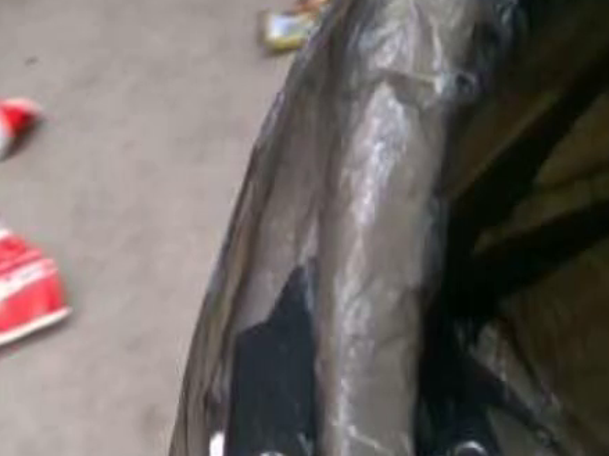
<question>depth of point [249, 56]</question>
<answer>104.9 centimeters</answer>
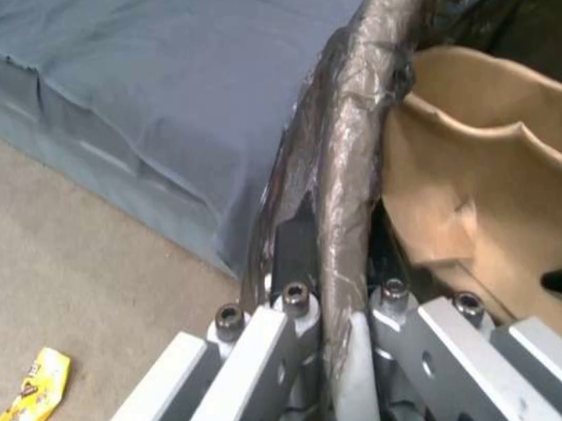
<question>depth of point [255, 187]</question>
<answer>44.3 centimeters</answer>
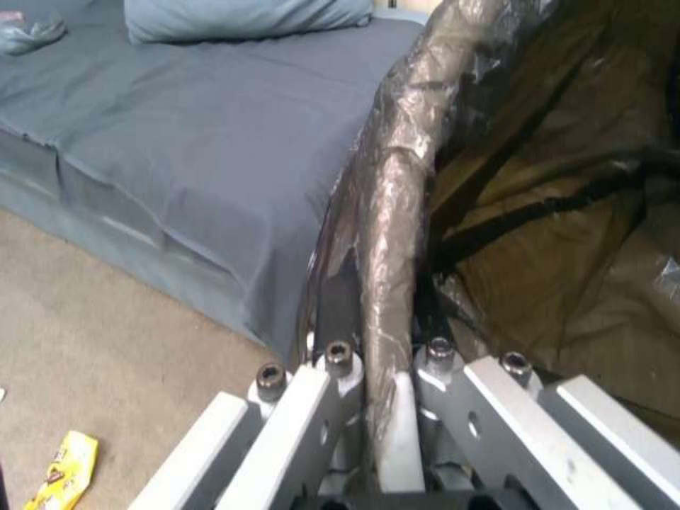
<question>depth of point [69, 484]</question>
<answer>55.6 centimeters</answer>
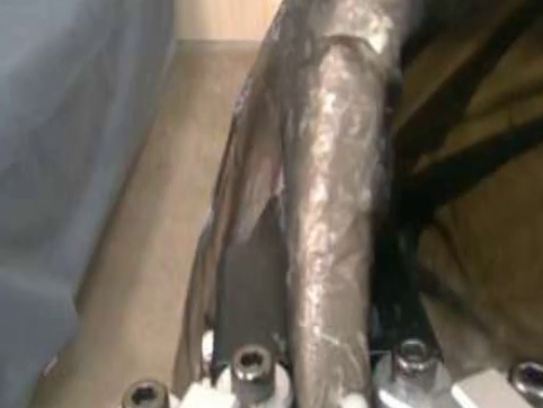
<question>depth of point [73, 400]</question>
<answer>67.2 centimeters</answer>
